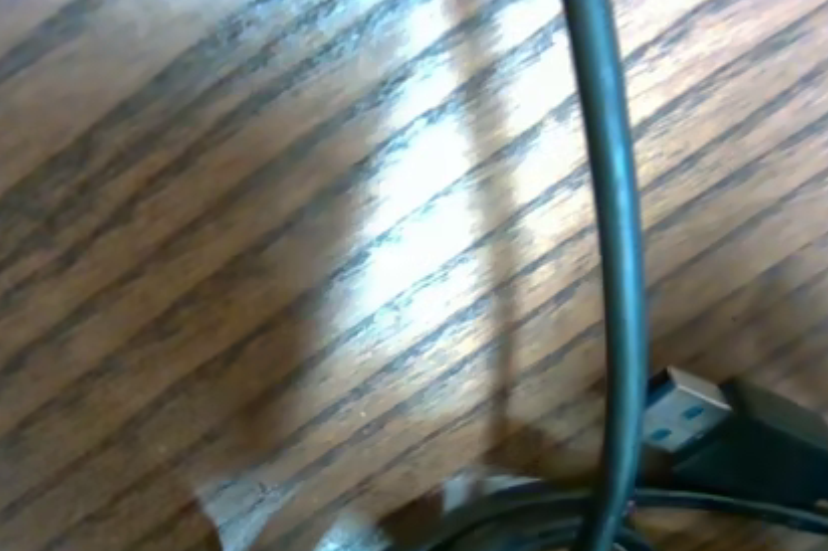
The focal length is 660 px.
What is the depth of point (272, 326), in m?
0.08
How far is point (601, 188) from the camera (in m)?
0.08
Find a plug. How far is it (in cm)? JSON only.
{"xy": [752, 447], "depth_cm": 9.6}
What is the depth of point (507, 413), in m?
0.10
